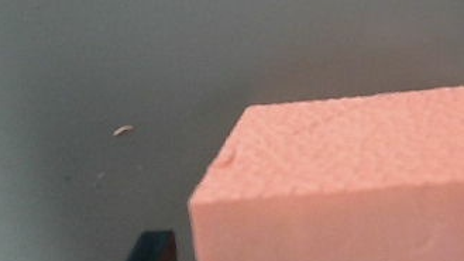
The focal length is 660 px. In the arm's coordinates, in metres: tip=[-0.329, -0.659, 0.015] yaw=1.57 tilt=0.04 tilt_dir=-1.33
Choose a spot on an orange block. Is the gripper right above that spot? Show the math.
Orange block: pixel (374, 230)
Where the gripper would land: (369, 248)
Offset right in the picture ≈ 0.000 m
Offset up in the picture ≈ 0.026 m
Picture right, in the arm's axes = (cos(yaw), sin(yaw)) = (cos(1.57), sin(1.57)) = (0.001, 1.000)
Picture up, in the arm's axes = (-sin(yaw), cos(yaw)) = (-1.000, 0.001)
Move = offset right · picture right + offset up · picture up = 0.000 · (0.001, 1.000) + 0.026 · (-1.000, 0.001) = (-0.026, 0.000) m
Goal = tip + move = (-0.329, -0.659) + (-0.026, 0.000) = (-0.355, -0.659) m
Distance to move = √((-0.026)² + 0.000²) = 0.026 m
Lined up (within 0.02 m)? 0.026 ≥ 0.02, so no
